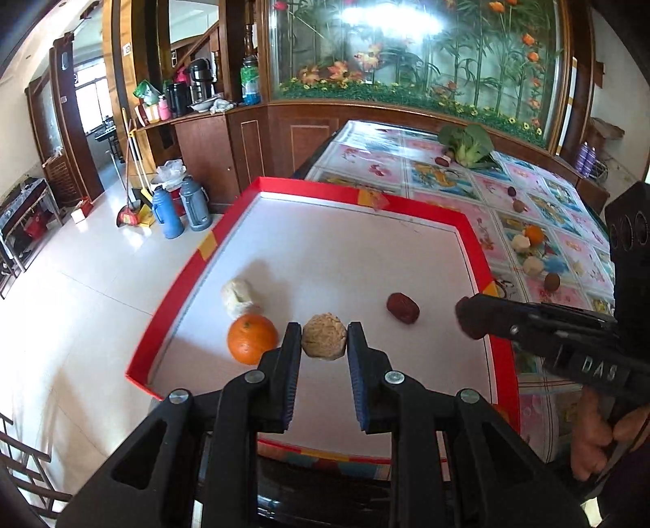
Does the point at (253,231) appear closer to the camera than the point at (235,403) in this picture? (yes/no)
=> No
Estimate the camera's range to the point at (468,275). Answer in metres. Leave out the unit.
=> 0.225
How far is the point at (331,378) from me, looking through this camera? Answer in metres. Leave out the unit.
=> 0.151
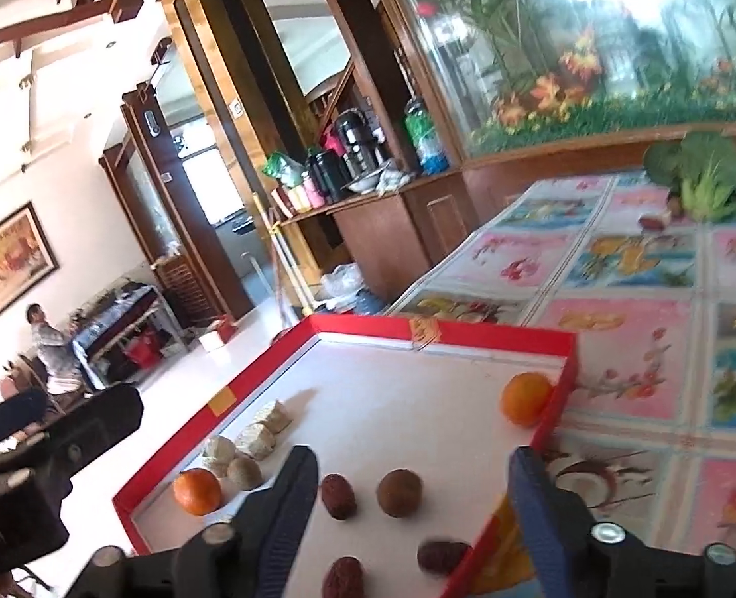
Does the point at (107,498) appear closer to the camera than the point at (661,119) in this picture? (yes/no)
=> No
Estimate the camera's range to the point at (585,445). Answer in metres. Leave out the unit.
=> 0.181
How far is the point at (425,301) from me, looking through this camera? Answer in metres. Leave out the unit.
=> 0.400
